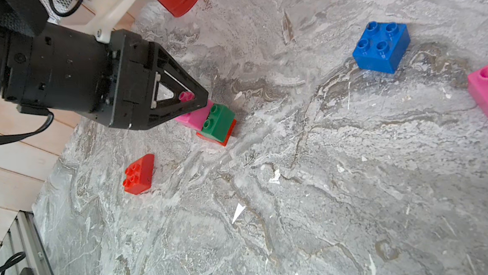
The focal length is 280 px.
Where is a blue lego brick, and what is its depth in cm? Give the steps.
Location: (384, 40)
Edge pixels: (361, 35), (402, 56)
Size in pixels = √((402 − 361)² + (56 − 35)²) = 46 px
Real size ≈ 3.7 cm
Depth = focal length × real size / size in pixels = 280 × 3.7 / 46 = 22.5 cm
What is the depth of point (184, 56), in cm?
47.5
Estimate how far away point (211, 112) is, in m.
0.306
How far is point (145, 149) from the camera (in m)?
0.431
